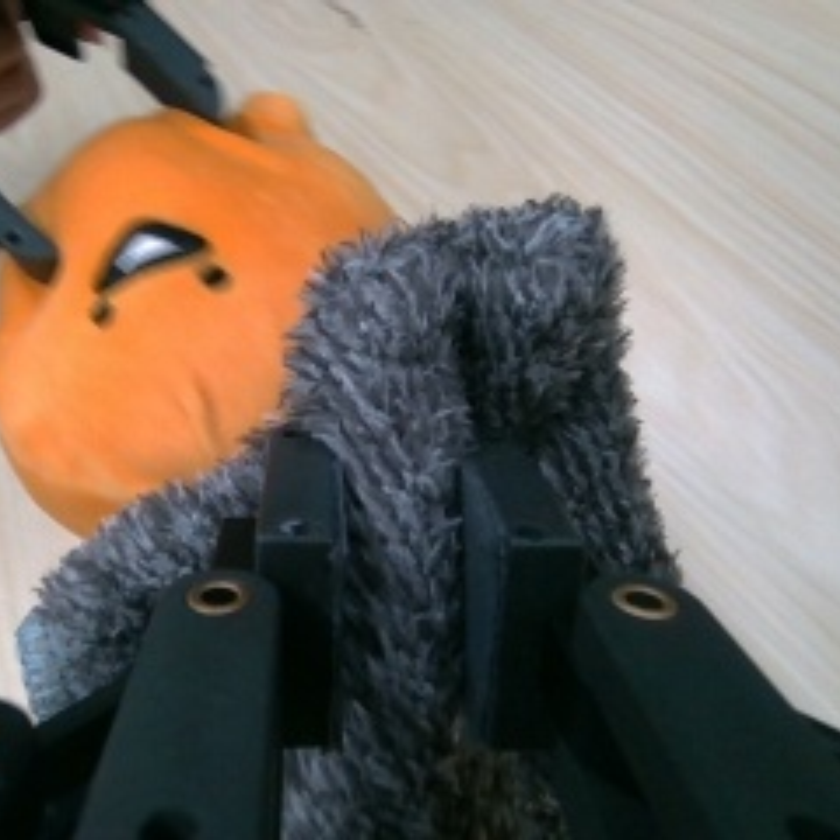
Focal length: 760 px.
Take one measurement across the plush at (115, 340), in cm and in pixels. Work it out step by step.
Physical size ≈ 11.6 cm
Edges: (5, 451), (314, 141)
Size in the image = √((314 − 5)² + (451 − 141)²) = 438 px
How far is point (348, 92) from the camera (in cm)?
37.5
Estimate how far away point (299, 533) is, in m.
0.073
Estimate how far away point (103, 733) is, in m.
0.066
